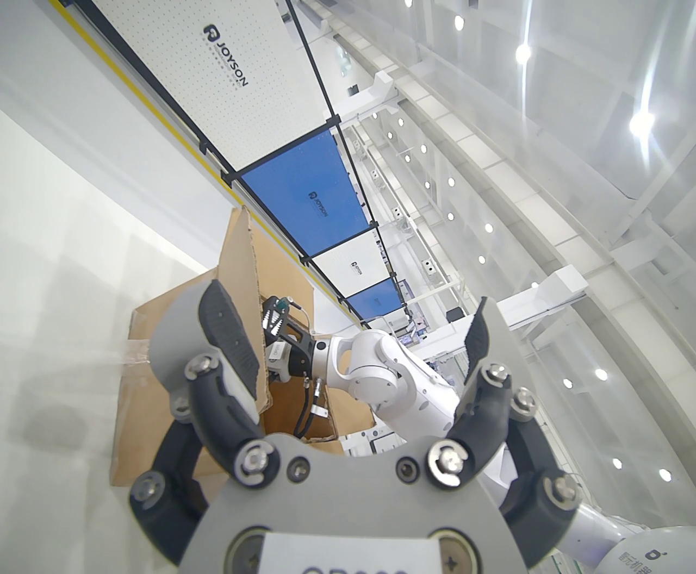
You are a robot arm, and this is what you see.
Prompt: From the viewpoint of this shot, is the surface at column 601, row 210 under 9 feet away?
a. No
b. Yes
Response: a. No

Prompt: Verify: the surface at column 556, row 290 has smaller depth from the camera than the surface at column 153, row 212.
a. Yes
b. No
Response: b. No

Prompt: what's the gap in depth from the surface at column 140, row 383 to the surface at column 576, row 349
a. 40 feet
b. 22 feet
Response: b. 22 feet

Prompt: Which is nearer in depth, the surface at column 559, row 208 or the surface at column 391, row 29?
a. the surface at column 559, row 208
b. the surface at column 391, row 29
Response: a. the surface at column 559, row 208

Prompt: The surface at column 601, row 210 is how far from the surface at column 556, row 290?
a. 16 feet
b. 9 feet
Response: b. 9 feet

